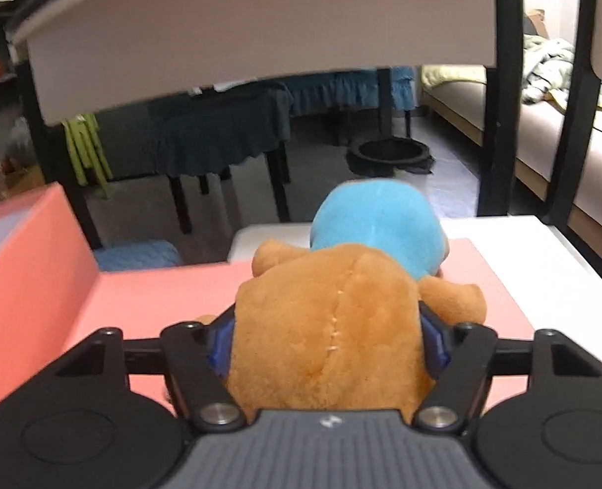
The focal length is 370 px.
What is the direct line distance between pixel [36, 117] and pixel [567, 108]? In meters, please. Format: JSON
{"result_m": 0.747}
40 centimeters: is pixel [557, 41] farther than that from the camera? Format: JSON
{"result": true}
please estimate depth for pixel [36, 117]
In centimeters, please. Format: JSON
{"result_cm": 46.7}
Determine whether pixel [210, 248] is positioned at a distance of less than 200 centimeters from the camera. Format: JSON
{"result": true}
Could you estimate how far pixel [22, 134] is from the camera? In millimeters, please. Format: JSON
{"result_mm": 1637}
